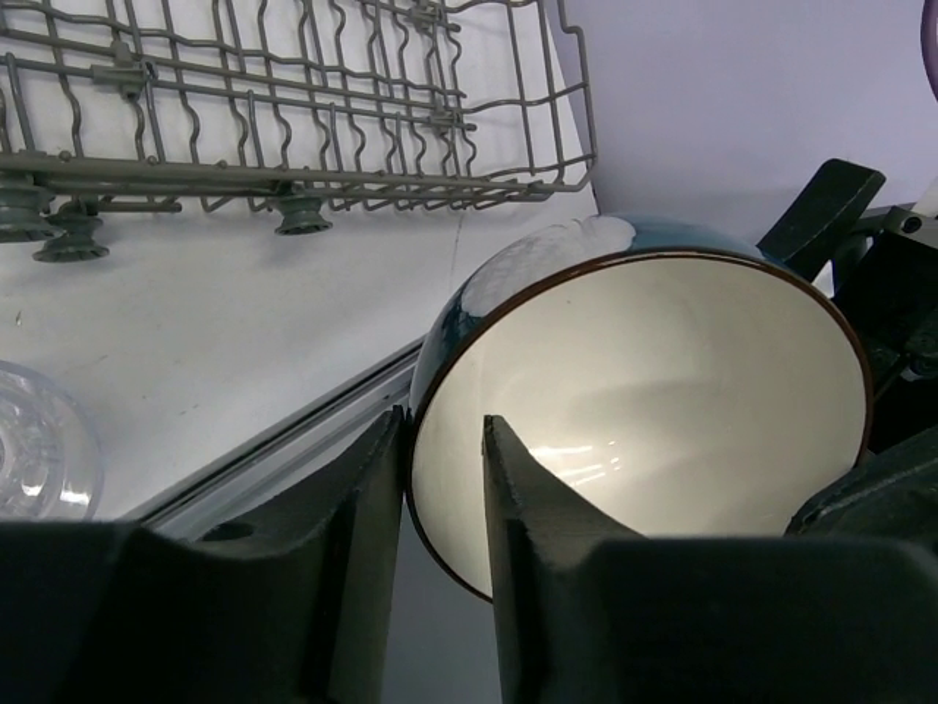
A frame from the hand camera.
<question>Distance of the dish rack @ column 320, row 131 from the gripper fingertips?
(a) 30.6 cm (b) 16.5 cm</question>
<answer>(a)</answer>
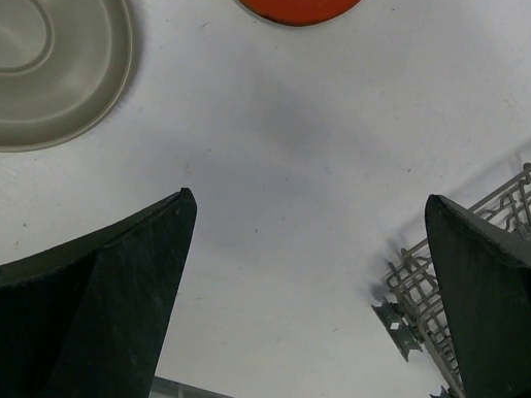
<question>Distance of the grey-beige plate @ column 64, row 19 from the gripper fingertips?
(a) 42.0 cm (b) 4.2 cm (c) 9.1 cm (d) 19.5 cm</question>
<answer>(d)</answer>
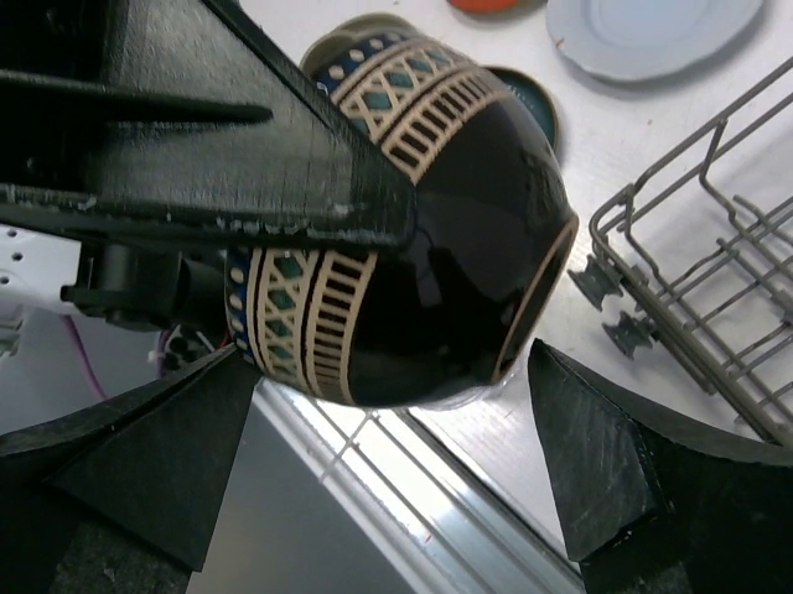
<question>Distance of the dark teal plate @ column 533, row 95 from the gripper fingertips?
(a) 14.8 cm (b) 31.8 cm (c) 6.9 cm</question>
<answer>(b)</answer>
